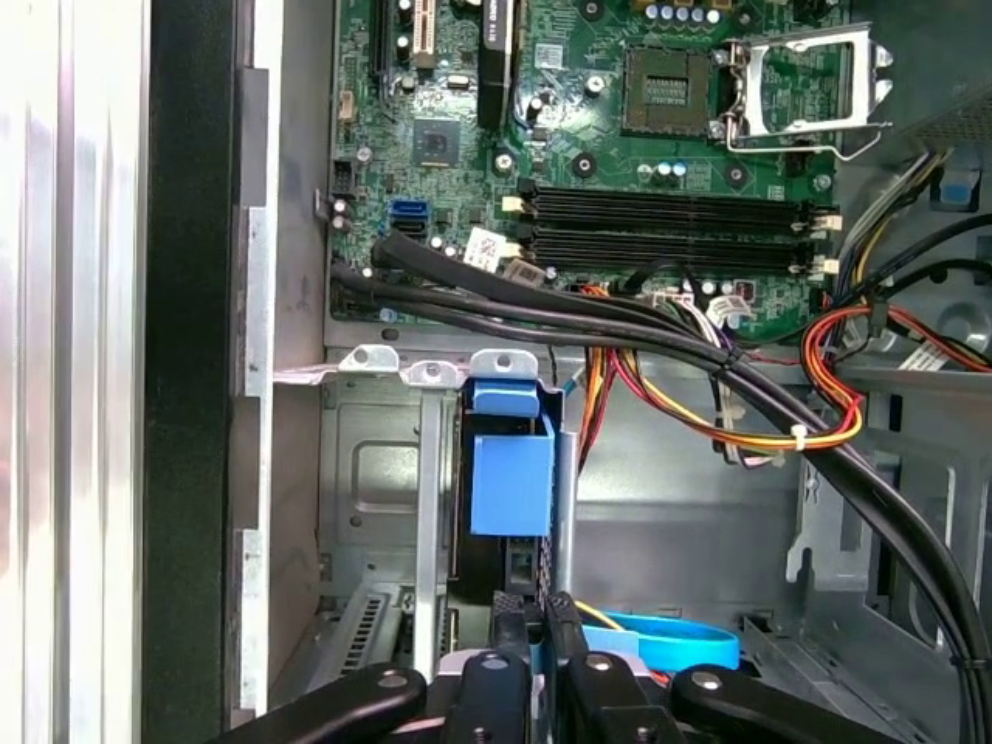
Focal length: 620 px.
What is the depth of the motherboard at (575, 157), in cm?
30.2
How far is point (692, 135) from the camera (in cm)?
29.4
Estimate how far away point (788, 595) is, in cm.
32.5
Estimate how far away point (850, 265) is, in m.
0.29
